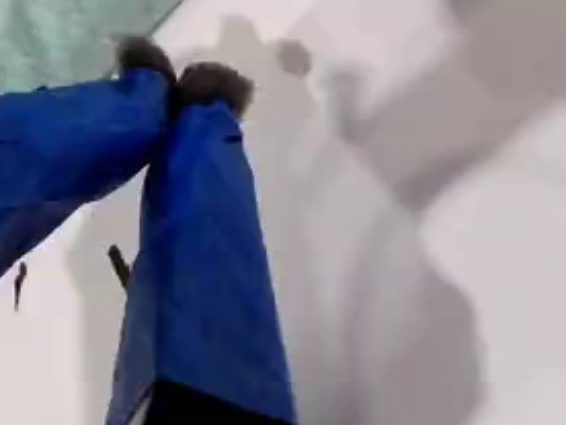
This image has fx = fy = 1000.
**If you measured straight from pixel <507, 148> to pixel <378, 325> with a ruler, what would you get?
A: 1.2 inches
B: 1.8 inches**
B

**Compute the depth of pixel <507, 148> in camera coordinates.
A: 31.4 inches
B: 15.9 inches
C: 8.0 inches
D: 4.1 inches**
C

**What's the range from the camera to pixel <378, 325>?
A: 2.4 inches
B: 8.5 inches
C: 4.5 inches
D: 15.9 inches**
B

**Looking at this photo, what's the depth of pixel <337, 42>?
A: 8.4 inches
B: 5.8 inches**
A

**Tell me how far it is between pixel <337, 42> and pixel <368, 146>.
A: 0.9 inches
B: 1.9 inches**
A

